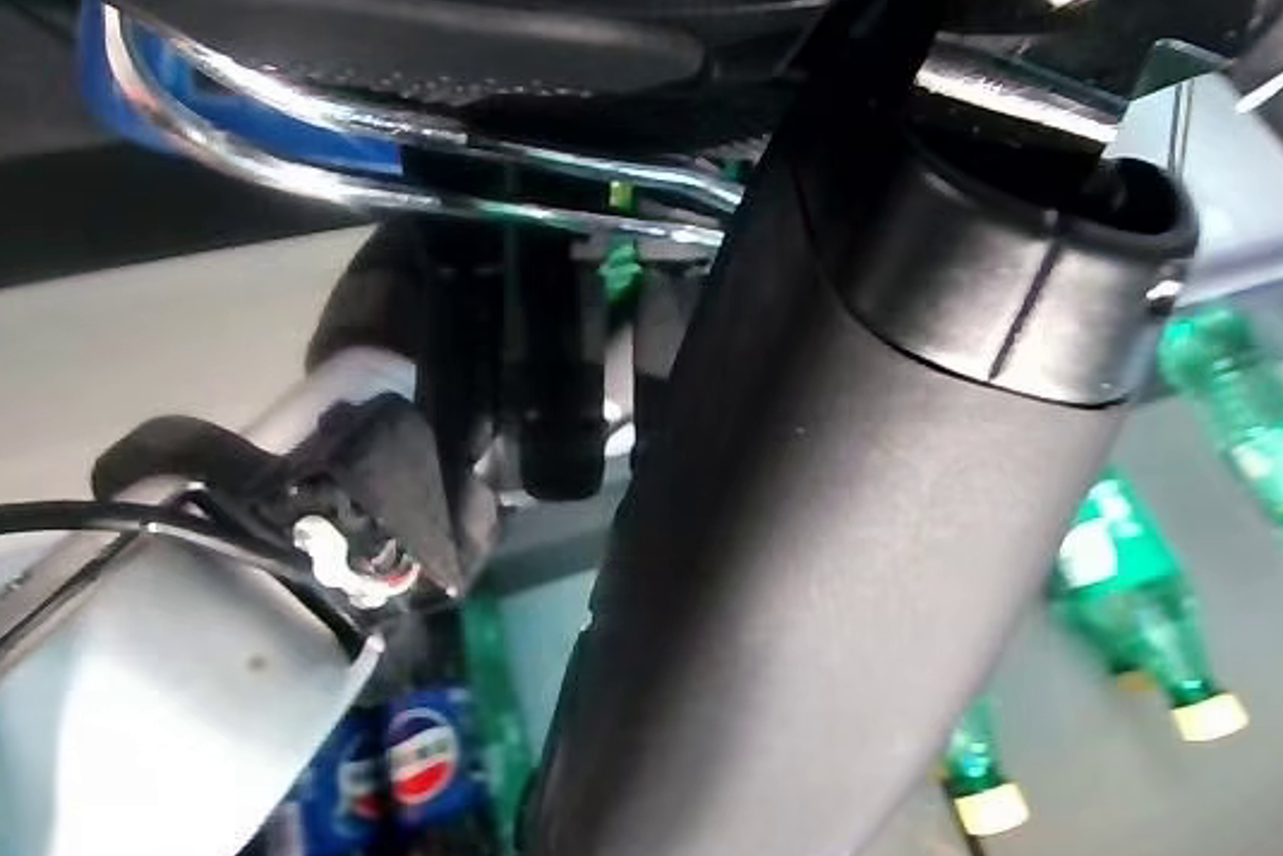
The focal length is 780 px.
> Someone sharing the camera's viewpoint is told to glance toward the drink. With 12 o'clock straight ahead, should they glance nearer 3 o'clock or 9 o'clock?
9 o'clock
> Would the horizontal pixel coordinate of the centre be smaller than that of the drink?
no
